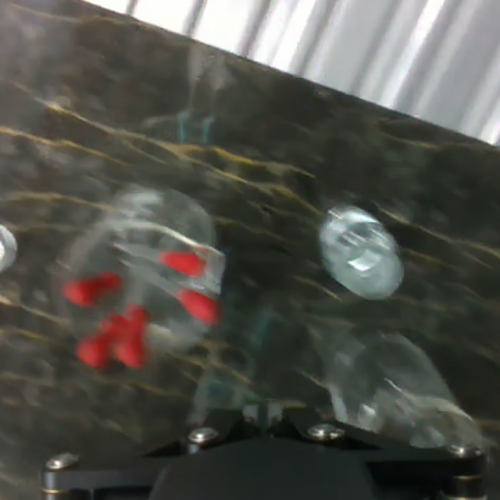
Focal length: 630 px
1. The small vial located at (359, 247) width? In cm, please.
That'd be about 5.3 centimetres.
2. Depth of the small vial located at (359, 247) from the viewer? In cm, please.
It's 47.7 centimetres away.
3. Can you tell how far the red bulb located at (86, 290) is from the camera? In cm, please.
47.3 centimetres or so.
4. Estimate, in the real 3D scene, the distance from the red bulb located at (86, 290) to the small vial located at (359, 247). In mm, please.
It's about 208 millimetres.
